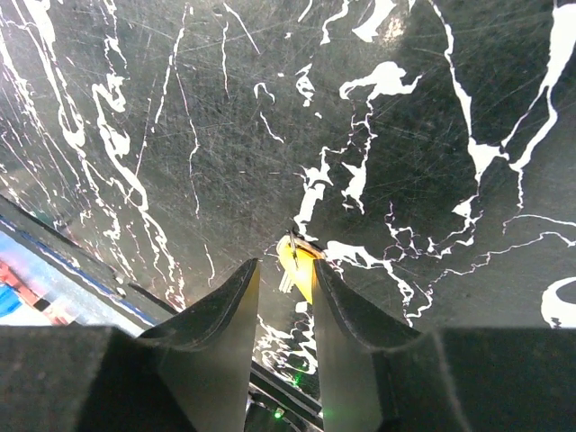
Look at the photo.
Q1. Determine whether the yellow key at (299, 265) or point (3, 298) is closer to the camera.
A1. Going with the yellow key at (299, 265).

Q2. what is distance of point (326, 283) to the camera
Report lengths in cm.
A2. Its depth is about 11.2 cm.

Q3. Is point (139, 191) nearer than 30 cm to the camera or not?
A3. Yes.

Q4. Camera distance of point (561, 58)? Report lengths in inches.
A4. Estimated at 3.0 in.

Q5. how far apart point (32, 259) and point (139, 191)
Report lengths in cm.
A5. approx 49.0 cm

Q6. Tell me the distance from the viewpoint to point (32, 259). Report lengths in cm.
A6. I'd say 57.3 cm.

